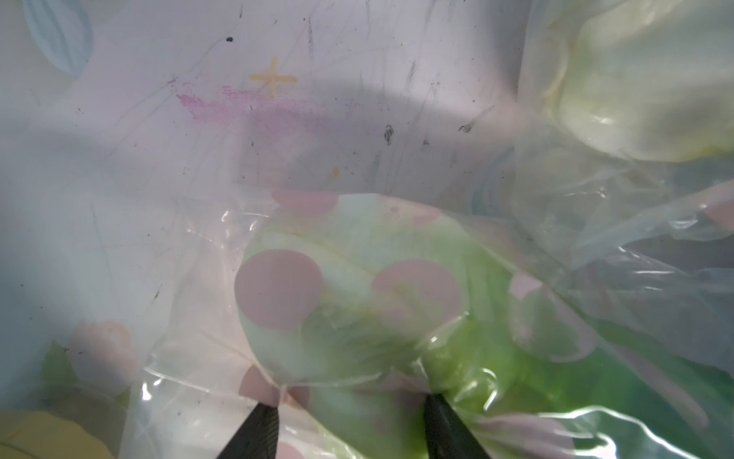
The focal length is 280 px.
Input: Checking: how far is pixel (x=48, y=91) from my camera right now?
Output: Depth: 0.133 meters.
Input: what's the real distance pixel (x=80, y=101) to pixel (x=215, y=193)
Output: Looks like 0.077 meters.
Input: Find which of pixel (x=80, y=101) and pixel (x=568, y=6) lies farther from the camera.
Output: It would be pixel (x=80, y=101).
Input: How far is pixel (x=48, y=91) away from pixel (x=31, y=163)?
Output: It comes to 0.036 meters.
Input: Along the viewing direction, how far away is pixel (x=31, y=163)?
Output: Approximately 0.135 meters.
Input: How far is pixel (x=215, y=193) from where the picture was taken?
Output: Depth: 0.145 meters.
